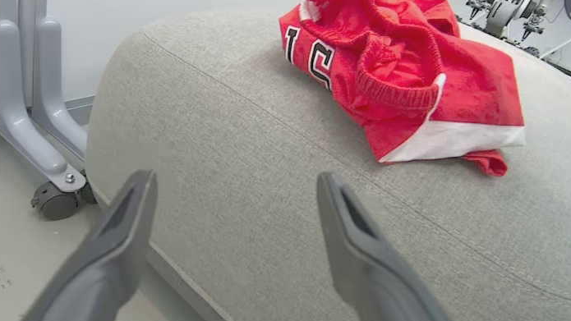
[request] Check: the spot at (x=510, y=23) nearer than 6 meters to camera? Answer yes or no.
[reply] Yes.
[request] How far does the camera sit from the spot at (x=118, y=24) in meters? Tell me briefly.
[reply] Approximately 0.708 meters.
[request] depth from camera for the spot at (x=63, y=13)
In meters, please. Answer in a sentence.
[reply] The depth is 0.604 meters.
[request] Estimate the distance from the camera to the spot at (x=60, y=200). In meters, please. Tell me briefly.
[reply] Roughly 0.556 meters.
